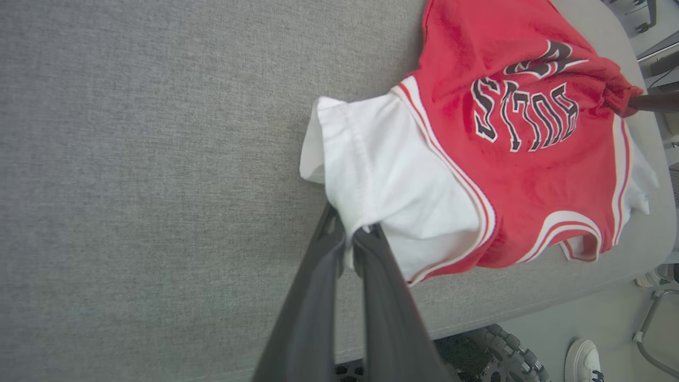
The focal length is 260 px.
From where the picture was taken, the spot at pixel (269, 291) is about 15.0 centimeters away.
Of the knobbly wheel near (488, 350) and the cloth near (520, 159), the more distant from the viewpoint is the knobbly wheel.
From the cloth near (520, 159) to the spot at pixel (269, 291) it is 22.6 centimeters.
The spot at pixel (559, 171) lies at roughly 24.1 centimeters from the camera.
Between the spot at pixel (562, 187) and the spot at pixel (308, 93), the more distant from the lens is the spot at pixel (562, 187).
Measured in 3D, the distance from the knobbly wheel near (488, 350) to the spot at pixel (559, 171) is 35.9 centimeters.
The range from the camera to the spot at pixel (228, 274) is 14.2 centimeters.
